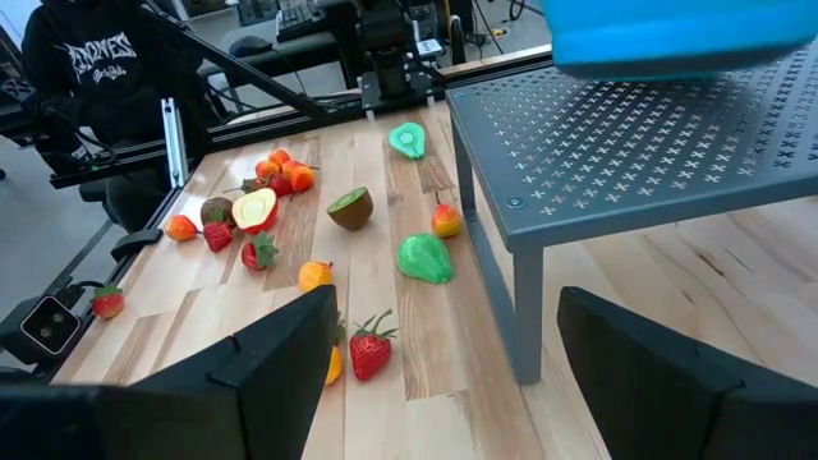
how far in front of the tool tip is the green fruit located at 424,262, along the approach Around 252mm.
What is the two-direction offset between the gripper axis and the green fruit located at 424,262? Right 2mm, down 104mm.
